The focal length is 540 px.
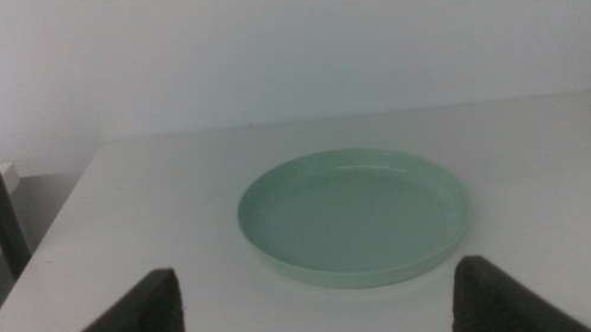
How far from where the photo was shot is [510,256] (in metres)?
0.394

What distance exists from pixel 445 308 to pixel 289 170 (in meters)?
0.216

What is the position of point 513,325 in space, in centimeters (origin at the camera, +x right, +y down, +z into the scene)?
(3.6, 2.6, 8.9)

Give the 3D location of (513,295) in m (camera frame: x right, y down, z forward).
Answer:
(0.039, 0.023, 0.096)

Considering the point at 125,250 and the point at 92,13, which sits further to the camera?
the point at 92,13

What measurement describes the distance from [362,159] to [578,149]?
0.214m

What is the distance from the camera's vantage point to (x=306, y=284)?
0.388m

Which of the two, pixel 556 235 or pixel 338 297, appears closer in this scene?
pixel 338 297

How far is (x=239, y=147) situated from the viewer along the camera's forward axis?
0.618m

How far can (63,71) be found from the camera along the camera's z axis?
0.622 metres

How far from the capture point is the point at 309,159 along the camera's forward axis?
0.531 m

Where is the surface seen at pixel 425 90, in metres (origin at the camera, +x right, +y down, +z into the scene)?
(0.157, -0.092, 0.652)

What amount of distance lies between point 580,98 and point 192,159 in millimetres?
470

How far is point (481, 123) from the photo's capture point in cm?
61.3

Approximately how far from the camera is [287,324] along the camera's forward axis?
35.4 cm

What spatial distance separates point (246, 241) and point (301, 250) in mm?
50

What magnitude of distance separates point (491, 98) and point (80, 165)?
514 mm

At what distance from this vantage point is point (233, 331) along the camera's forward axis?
353 mm

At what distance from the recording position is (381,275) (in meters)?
0.368

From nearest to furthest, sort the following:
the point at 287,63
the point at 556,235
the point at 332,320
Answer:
the point at 332,320
the point at 556,235
the point at 287,63

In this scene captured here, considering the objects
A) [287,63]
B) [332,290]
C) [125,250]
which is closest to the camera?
[332,290]

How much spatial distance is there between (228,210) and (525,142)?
1.029 feet

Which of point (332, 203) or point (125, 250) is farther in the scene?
point (332, 203)
